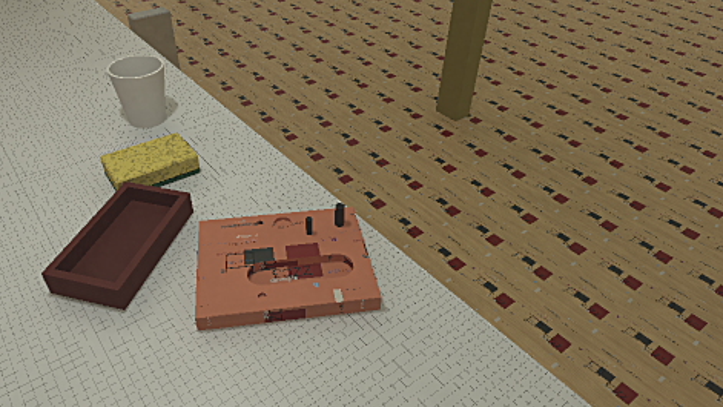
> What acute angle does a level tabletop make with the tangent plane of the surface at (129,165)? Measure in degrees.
0
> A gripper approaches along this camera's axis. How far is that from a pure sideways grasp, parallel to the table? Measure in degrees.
39
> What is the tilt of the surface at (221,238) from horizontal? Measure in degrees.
0
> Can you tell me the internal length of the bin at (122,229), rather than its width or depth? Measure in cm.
13
